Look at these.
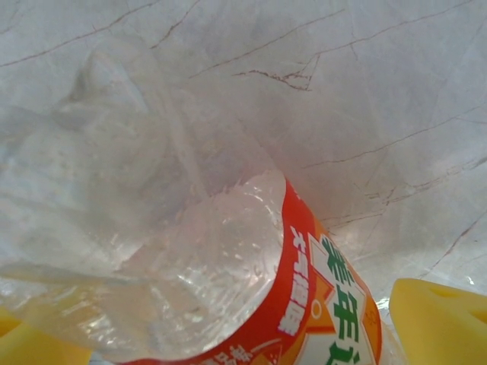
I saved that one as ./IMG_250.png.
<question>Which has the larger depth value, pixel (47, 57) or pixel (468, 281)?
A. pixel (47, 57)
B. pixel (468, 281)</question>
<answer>B</answer>
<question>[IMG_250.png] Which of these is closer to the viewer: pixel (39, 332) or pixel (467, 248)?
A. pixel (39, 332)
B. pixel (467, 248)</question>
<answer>A</answer>
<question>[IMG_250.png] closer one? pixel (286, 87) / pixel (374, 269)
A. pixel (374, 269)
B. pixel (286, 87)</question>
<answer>B</answer>
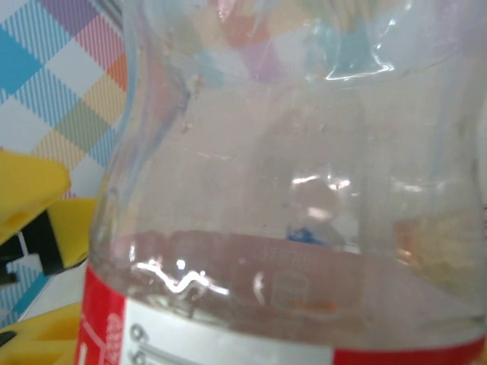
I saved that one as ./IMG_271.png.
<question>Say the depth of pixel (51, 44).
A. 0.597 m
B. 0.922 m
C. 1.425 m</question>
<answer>A</answer>
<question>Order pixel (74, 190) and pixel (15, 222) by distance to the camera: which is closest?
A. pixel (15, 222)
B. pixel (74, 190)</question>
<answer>A</answer>
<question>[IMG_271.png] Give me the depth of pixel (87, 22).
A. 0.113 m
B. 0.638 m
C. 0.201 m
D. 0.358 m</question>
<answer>B</answer>
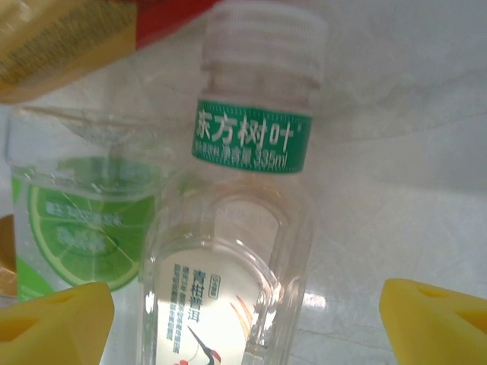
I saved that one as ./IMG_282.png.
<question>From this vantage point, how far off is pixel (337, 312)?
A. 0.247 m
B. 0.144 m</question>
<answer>B</answer>
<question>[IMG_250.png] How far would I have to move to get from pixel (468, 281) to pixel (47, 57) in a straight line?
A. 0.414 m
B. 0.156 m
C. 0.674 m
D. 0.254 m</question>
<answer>B</answer>
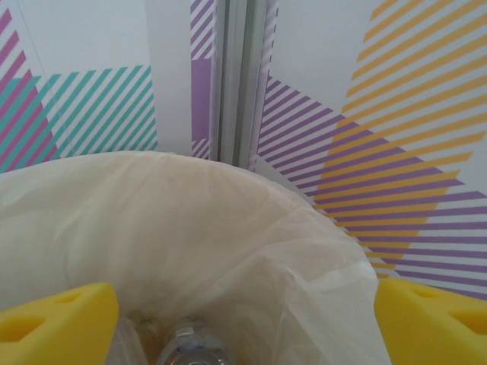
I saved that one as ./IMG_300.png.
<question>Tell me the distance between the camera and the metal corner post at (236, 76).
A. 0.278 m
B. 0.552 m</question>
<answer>A</answer>
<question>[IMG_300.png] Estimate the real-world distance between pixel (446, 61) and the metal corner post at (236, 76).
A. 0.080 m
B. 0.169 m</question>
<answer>B</answer>
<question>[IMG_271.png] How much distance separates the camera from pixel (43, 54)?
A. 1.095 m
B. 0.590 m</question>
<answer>B</answer>
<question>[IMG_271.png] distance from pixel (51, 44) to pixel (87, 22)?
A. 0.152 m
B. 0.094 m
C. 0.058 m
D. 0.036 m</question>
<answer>B</answer>
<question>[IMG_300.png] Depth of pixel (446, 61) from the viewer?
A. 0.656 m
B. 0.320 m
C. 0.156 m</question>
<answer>C</answer>
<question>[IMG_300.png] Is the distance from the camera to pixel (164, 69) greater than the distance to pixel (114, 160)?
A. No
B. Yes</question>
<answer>B</answer>
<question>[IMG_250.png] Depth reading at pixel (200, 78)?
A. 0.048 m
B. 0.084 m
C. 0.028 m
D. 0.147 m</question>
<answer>B</answer>
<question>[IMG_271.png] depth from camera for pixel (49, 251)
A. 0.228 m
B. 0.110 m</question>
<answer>A</answer>
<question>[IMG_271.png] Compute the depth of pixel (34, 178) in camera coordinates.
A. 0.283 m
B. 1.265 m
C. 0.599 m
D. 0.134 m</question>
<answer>D</answer>
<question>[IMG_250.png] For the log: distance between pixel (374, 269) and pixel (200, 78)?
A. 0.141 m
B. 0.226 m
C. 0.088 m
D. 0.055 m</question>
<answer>C</answer>
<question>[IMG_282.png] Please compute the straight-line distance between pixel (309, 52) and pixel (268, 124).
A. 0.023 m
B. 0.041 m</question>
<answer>A</answer>
